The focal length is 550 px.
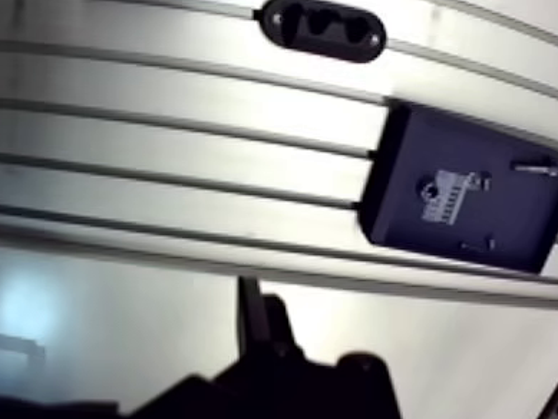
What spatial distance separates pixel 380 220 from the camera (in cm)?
47.9

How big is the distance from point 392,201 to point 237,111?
0.15 metres

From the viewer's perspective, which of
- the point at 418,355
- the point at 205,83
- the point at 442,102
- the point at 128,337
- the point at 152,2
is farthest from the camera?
the point at 418,355

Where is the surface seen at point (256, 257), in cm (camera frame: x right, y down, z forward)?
(-2.1, 4.5, 51.2)

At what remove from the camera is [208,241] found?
498 millimetres

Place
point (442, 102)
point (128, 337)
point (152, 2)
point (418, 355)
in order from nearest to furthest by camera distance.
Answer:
point (152, 2) < point (442, 102) < point (128, 337) < point (418, 355)

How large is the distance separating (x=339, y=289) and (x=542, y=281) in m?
0.26

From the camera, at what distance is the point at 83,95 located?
42.5 cm

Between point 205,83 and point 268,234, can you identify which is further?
point 268,234

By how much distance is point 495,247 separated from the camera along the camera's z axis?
1.769ft

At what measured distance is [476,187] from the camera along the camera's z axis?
0.50 metres

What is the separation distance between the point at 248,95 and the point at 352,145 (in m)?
0.10

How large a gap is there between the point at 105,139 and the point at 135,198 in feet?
0.19

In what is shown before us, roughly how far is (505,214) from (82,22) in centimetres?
43.3

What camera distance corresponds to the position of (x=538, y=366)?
0.62 metres

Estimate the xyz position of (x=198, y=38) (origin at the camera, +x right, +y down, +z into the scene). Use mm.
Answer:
(-62, -137, 422)

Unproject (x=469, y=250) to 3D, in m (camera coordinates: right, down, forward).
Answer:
(0.194, 0.040, 0.532)

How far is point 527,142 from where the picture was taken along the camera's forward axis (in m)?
0.49

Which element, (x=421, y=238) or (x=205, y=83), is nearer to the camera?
(x=205, y=83)

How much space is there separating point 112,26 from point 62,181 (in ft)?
0.47

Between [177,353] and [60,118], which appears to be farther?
[177,353]

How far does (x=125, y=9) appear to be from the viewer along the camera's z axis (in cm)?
40.3

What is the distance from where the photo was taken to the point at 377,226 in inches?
18.94
